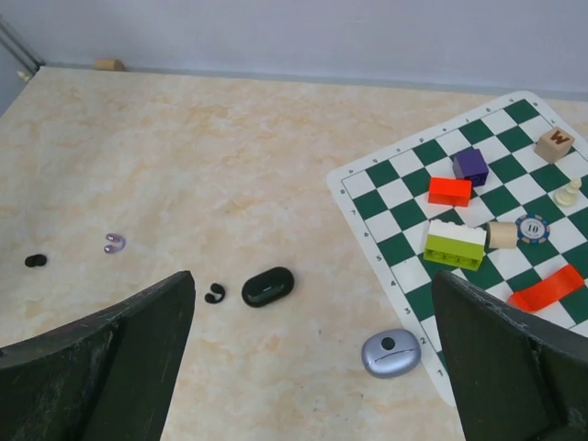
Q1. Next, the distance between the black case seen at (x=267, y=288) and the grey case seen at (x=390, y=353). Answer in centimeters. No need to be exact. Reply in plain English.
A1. Around 16 centimeters.

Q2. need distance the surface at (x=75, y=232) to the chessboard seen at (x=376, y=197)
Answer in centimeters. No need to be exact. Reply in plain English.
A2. The distance is about 45 centimeters.

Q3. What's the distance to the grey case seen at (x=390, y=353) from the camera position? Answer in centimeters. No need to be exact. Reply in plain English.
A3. I'd say 41 centimeters.

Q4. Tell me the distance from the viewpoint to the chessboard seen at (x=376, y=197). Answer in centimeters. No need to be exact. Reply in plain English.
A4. The chessboard seen at (x=376, y=197) sits about 54 centimeters away.

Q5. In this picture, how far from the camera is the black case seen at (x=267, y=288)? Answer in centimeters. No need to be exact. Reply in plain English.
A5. It's 48 centimeters away.

